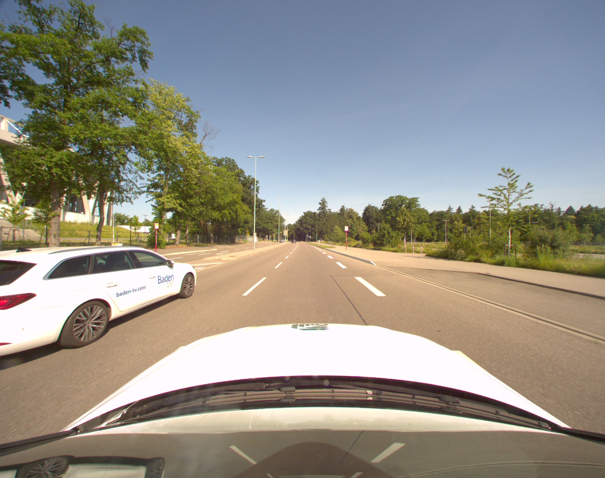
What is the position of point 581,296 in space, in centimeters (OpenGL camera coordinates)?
(719, -152, -592)

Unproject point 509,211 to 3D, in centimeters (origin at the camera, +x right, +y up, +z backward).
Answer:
(1271, 165, -1420)

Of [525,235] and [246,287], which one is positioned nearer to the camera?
[246,287]

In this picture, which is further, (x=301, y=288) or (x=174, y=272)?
(x=301, y=288)

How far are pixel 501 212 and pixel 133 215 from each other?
5895 centimetres

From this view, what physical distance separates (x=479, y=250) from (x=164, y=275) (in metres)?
19.3

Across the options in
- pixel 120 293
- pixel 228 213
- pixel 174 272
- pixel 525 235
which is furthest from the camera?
pixel 228 213

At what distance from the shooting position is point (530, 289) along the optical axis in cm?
678

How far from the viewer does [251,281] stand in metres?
8.39

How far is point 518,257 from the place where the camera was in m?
15.8

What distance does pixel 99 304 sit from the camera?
11.6ft

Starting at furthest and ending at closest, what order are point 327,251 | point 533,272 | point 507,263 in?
point 327,251
point 507,263
point 533,272

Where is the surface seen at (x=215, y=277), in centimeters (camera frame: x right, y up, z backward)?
(-368, -160, -915)

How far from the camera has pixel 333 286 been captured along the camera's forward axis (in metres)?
7.37

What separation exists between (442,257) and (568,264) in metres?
8.05

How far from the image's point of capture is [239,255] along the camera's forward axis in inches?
779

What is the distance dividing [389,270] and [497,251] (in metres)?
11.0

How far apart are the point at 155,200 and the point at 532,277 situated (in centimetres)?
4079

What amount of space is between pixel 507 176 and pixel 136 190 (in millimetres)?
33410

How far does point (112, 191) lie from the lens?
2231 cm

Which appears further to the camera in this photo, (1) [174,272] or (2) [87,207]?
(2) [87,207]

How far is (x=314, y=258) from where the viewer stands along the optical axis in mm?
17720

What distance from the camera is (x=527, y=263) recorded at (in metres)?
12.5
